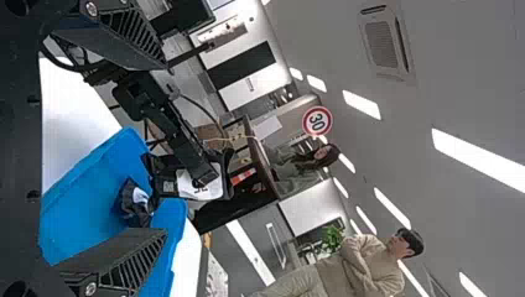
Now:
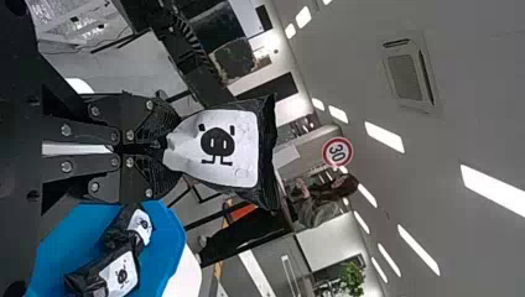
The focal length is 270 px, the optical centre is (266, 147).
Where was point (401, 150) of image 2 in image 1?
[378, 117]
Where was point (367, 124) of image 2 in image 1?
[344, 92]
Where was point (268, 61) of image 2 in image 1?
[243, 30]
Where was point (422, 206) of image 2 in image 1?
[397, 169]
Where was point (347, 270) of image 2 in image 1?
[328, 232]
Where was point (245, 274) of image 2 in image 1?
[233, 242]
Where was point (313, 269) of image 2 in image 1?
[297, 233]
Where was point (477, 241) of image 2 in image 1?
[444, 198]
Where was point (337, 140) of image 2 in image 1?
[317, 109]
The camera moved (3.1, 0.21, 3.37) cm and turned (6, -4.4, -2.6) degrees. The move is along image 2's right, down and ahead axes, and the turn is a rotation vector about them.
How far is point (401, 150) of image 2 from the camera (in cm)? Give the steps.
Same point in image 1: (378, 117)
Lens distortion: small
With the camera's turn undone = (378, 117) rotated by (-6, 4.4, 2.6) degrees = (403, 151)
Parallax in x = 403 − 401 = 2 px, too small to triangulate
Estimated depth ≈ 377.9 cm
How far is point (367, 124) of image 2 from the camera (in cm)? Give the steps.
Same point in image 1: (344, 92)
Lens distortion: small
With the camera's turn undone = (344, 92) rotated by (-6, 4.4, 2.6) degrees = (367, 124)
Parallax in x = 367 − 367 = 0 px, too small to triangulate
Estimated depth ≈ 452.7 cm
